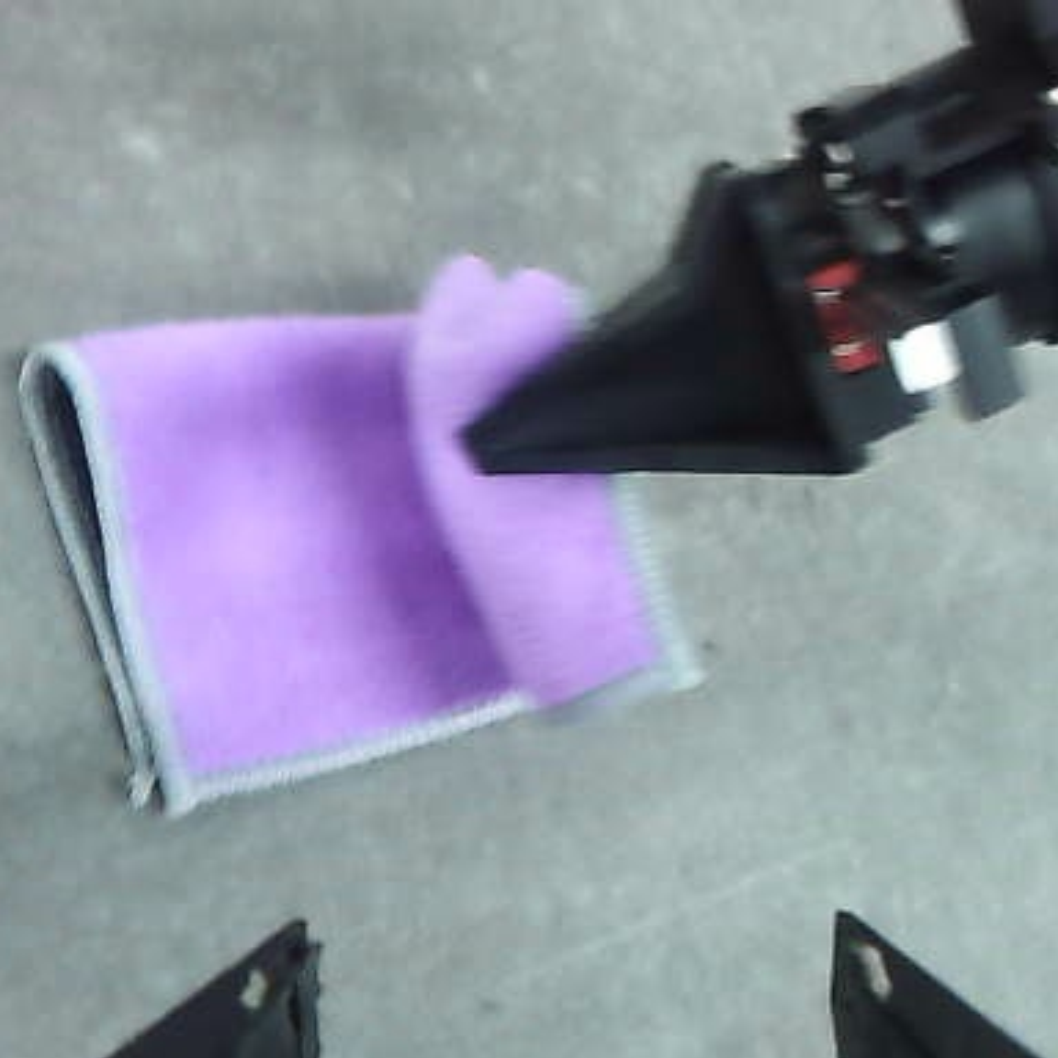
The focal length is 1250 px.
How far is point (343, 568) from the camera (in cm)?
31.7
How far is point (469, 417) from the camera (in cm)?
28.1
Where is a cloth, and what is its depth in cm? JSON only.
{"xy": [279, 566], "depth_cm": 30.7}
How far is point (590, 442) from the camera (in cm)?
27.1
